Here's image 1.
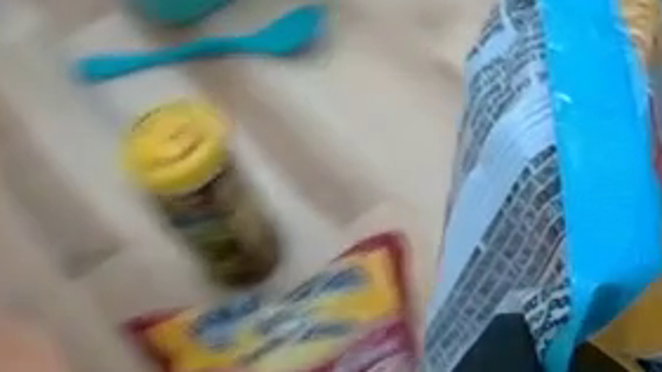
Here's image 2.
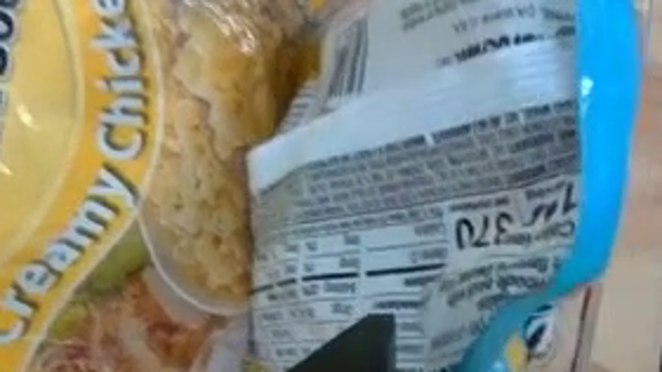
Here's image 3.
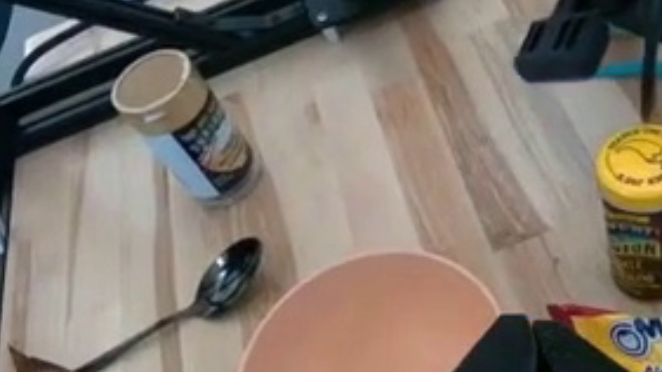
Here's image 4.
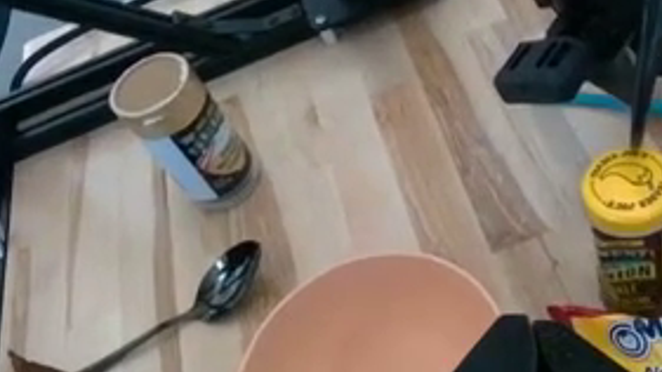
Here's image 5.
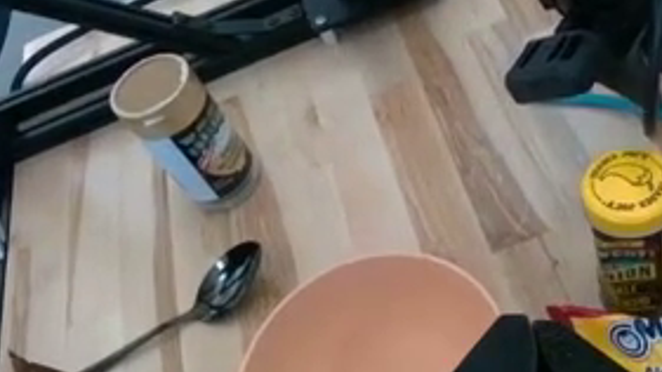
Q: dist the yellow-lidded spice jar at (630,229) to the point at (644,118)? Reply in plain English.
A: The estimated distance from the point at (644,118) to the yellow-lidded spice jar at (630,229) is 14.7 centimeters.
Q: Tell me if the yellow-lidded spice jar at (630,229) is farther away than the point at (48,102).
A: No.
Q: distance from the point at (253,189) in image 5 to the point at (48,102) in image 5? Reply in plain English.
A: Measured in 3D, the distance from the point at (253,189) in image 5 to the point at (48,102) in image 5 is 25.6 centimeters.
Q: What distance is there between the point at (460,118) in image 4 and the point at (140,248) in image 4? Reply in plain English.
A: Measured point to point, the point at (460,118) in image 4 and the point at (140,248) in image 4 are 26.4 centimeters apart.
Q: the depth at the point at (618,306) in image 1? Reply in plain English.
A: The scene depth at the point at (618,306) in image 1 is 9.2 centimeters.
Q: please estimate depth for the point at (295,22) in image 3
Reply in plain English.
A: The point at (295,22) in image 3 appears at a camera distance of 69.1 centimeters.
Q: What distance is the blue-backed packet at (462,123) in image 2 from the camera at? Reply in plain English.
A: Seen from the camera, the blue-backed packet at (462,123) in image 2 lies at a depth of 12.0 centimeters.
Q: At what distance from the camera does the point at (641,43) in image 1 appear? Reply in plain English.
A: The camera's distance to the point at (641,43) in image 1 comes out to 11.0 centimeters.
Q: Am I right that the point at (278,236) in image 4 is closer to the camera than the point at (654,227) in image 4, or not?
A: No.
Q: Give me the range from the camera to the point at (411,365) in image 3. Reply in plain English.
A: The depth of the point at (411,365) in image 3 is 44.5 centimeters.
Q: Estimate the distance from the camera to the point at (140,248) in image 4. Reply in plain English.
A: From the look of it, the point at (140,248) in image 4 is 61.5 centimeters from the camera.
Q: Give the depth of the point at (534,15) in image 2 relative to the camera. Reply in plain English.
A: From the lens, the point at (534,15) in image 2 is about 11.7 centimeters away.
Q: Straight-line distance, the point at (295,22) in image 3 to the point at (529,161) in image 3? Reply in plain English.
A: The distance of the point at (295,22) in image 3 from the point at (529,161) in image 3 is about 26.6 centimeters.
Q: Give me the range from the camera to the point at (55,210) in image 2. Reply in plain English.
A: The point at (55,210) in image 2 lies at roughly 17.1 centimeters from the camera.
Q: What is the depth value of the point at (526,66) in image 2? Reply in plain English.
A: The picture puts the point at (526,66) in image 2 at a depth of 11.5 centimeters.
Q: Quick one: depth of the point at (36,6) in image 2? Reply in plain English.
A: The estimated depth of the point at (36,6) in image 2 from the camera is 17.5 centimeters.
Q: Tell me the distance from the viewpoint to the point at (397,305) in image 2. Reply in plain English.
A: Measured from the camera, the point at (397,305) in image 2 is 13.0 centimeters away.
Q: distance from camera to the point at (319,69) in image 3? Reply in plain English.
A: From the lens, the point at (319,69) in image 3 is about 66.8 centimeters away.
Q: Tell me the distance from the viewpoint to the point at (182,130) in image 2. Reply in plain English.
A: The z-distance from the camera to the point at (182,130) in image 2 is 18.2 centimeters.
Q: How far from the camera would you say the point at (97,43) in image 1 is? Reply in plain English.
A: From where the picture was taken, the point at (97,43) in image 1 is about 57.9 centimeters away.
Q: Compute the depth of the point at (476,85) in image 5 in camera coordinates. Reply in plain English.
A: Along the camera's viewing axis, the point at (476,85) in image 5 is 59.1 centimeters out.
